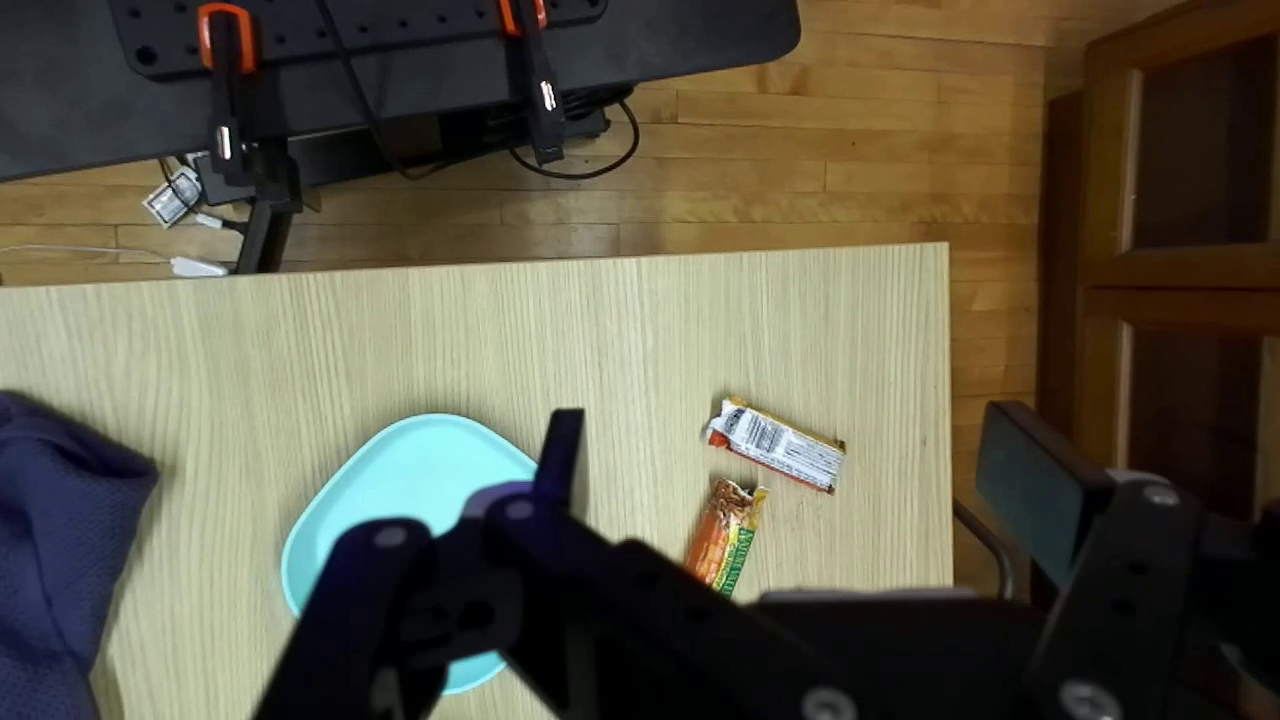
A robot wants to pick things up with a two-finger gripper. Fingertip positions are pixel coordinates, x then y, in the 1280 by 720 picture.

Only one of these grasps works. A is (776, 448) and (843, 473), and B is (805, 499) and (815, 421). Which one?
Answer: B

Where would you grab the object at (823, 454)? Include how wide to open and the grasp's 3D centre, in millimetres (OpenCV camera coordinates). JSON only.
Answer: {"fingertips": [[760, 477], [790, 406]], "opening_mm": 64, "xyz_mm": [107, 75, 606]}

